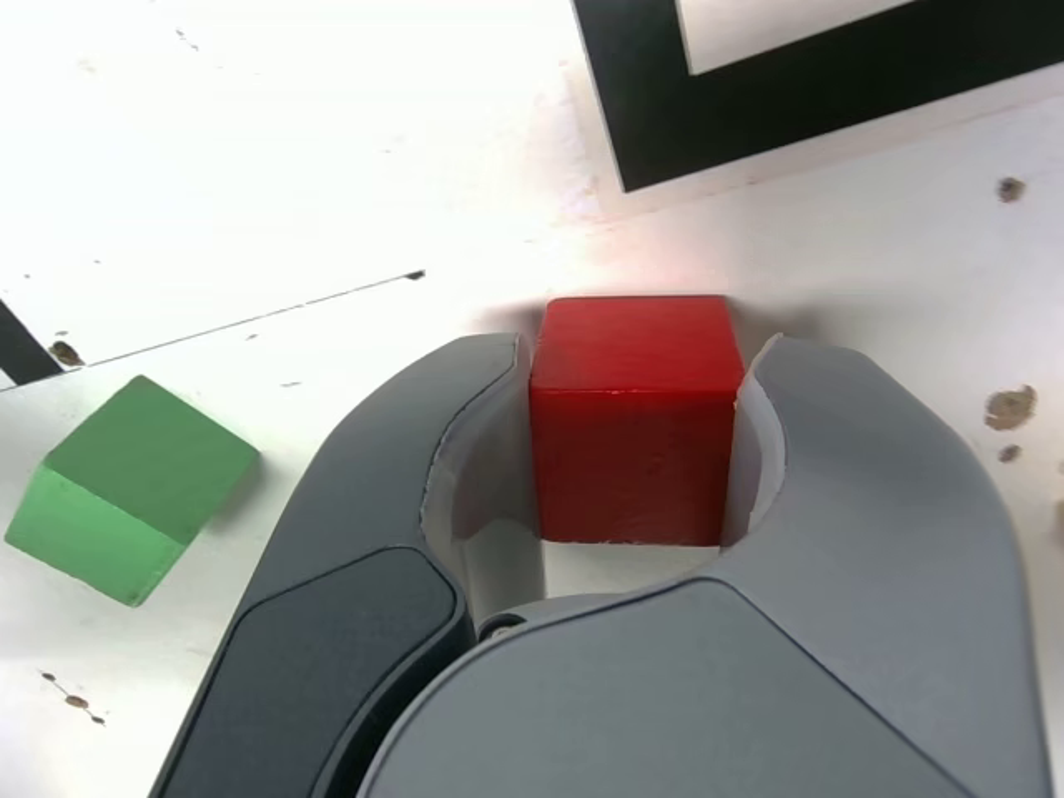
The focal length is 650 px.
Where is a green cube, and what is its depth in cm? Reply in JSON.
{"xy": [128, 484], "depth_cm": 16.5}
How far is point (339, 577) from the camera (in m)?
0.074
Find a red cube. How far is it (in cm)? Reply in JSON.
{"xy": [634, 418], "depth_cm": 11.5}
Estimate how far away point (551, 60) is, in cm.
12.6
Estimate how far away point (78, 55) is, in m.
0.137
